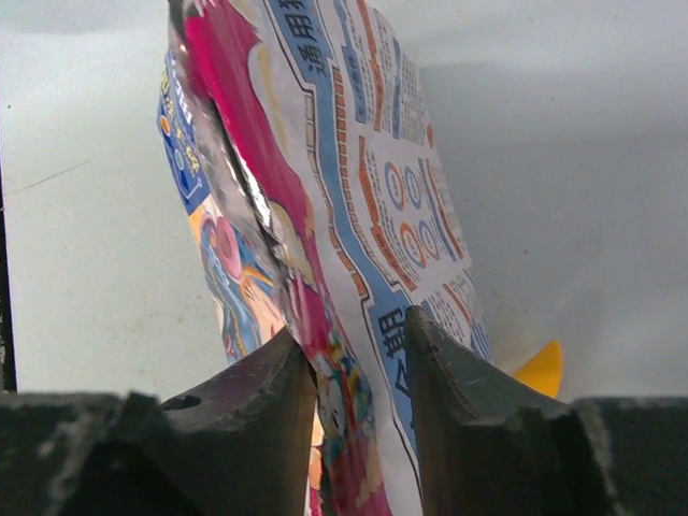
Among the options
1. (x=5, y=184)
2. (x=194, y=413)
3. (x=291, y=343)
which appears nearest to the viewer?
(x=194, y=413)

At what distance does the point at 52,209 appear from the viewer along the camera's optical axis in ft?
1.33

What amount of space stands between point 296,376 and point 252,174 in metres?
0.05

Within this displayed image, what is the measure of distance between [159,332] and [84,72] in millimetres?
235

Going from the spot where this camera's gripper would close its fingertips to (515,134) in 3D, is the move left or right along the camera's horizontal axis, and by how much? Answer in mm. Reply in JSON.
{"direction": "right", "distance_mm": 153}

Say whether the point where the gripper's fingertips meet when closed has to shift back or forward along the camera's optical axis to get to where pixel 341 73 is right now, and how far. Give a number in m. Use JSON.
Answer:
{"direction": "forward", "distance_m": 0.029}

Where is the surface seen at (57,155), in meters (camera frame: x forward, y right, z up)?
(0.406, -0.247, 0.088)

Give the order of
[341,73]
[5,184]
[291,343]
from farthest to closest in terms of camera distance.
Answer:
1. [5,184]
2. [341,73]
3. [291,343]

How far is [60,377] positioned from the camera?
0.40 metres

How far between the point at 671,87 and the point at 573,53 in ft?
0.34

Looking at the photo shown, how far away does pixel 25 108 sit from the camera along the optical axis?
406 mm

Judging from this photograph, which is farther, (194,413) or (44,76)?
(44,76)

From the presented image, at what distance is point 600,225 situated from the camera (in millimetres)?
421

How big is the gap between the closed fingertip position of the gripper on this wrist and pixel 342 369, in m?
0.03

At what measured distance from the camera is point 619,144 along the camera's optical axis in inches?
16.64

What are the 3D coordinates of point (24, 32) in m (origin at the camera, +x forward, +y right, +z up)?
(0.407, -0.276, 0.194)

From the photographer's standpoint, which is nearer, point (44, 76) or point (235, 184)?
point (235, 184)

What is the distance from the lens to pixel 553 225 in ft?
1.38

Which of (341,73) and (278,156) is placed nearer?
(278,156)

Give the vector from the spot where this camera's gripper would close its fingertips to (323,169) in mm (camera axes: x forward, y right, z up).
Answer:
(2, -12, 47)

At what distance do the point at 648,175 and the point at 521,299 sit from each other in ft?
0.56

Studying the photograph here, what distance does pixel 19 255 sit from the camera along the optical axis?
404 millimetres

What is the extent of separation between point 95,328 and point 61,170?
139mm

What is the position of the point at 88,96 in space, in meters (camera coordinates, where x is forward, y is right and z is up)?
(0.408, -0.221, 0.140)

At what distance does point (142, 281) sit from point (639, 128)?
476mm

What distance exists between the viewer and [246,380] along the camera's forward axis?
0.287 feet

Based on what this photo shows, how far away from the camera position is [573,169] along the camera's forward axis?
0.42 metres
